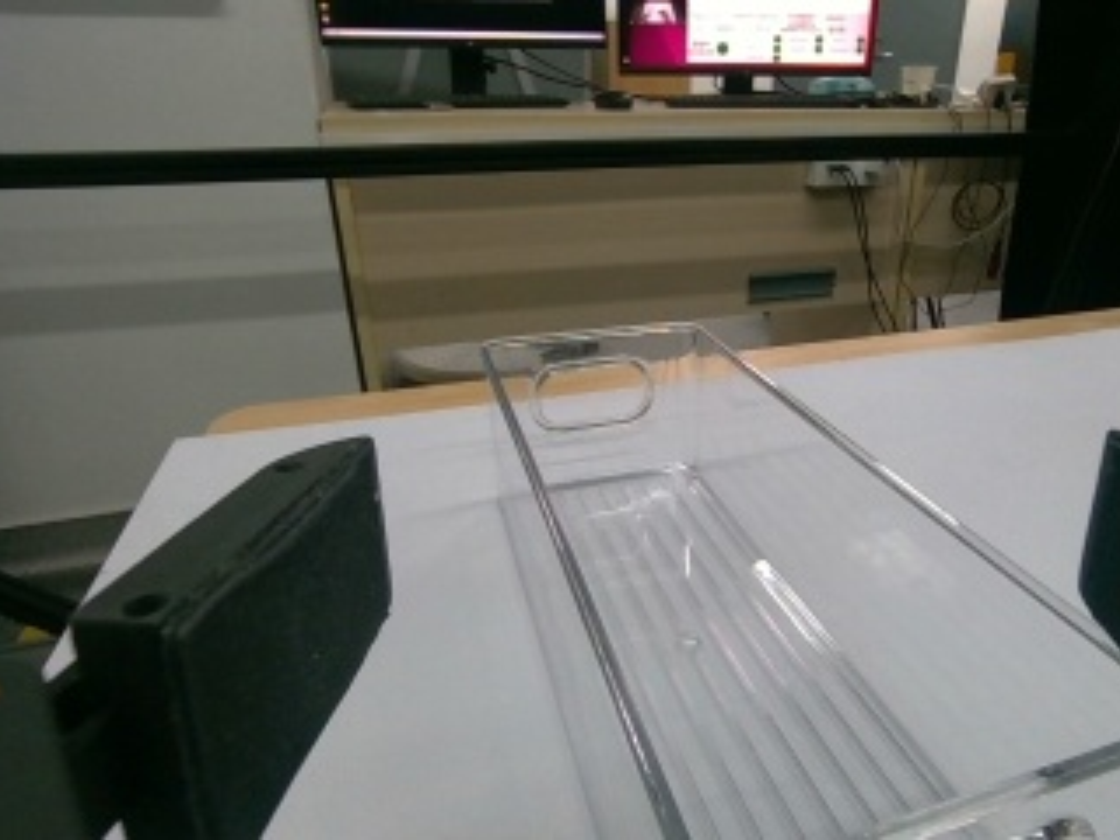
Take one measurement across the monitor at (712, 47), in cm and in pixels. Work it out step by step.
Actual span ≈ 59.6 cm
Edges: (621, 47), (873, 47)
Span in pixels = 873 − 621 = 252 px
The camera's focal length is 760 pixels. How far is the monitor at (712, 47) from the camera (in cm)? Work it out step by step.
Depth = focal length × actual span / span in pixels = 760 × 59.6 / 252 = 179.7 cm
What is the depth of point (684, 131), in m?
1.41
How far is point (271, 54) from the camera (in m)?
1.18
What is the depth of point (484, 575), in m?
0.30
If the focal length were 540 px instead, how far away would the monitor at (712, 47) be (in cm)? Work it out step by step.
Depth = focal length × actual span / span in pixels = 540 × 59.6 / 252 = 127.7 cm
